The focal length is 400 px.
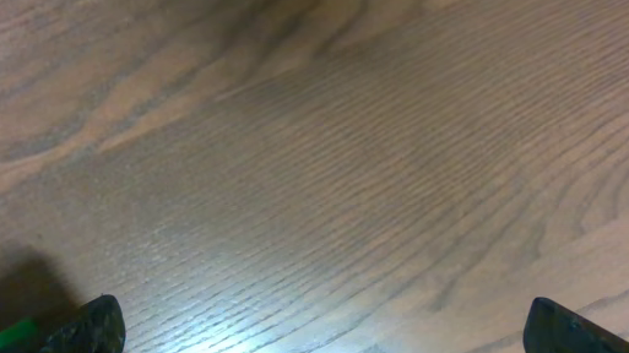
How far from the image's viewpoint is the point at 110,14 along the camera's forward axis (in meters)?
0.238

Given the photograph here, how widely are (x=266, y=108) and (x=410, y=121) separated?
9.1cm

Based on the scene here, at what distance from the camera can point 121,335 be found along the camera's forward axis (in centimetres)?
9.5

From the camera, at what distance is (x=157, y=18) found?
0.240 m

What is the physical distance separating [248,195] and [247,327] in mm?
82

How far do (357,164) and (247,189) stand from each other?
7.0 centimetres

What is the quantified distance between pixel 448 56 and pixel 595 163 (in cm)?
12.6

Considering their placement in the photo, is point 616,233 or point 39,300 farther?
point 616,233

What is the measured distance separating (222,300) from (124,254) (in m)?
0.065

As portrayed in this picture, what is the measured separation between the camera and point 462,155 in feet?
0.847

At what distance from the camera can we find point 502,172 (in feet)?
0.856

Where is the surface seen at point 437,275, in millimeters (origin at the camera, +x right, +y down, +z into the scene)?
(80, 64, 256)

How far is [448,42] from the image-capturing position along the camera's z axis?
25.8 cm

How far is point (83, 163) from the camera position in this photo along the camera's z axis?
0.771 ft

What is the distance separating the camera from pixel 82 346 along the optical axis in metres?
0.078

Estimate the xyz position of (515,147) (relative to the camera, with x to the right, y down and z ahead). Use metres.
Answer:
(0.134, -0.019, 0.262)

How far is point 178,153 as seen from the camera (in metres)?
0.241

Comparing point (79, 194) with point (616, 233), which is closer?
point (79, 194)

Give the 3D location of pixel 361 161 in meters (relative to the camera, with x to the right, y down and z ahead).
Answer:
(0.030, -0.010, 0.252)

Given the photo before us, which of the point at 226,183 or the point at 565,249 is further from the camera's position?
the point at 565,249

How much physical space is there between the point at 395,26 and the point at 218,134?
131 mm
